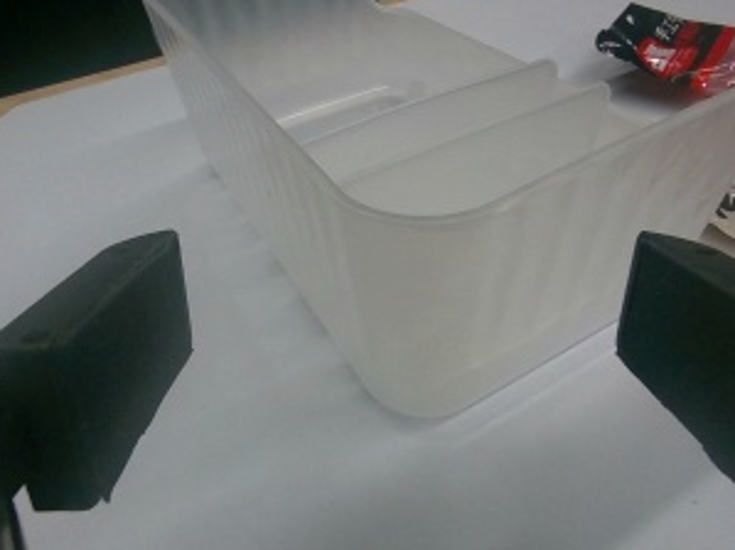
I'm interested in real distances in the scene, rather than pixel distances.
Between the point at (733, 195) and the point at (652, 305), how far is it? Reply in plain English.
About 184 millimeters, straight-line.
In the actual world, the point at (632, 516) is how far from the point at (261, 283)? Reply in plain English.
About 155 millimeters.
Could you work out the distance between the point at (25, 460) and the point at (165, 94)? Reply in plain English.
My estimate is 353 millimeters.
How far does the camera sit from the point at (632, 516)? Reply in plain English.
146 millimeters from the camera.
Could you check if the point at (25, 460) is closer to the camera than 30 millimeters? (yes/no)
No
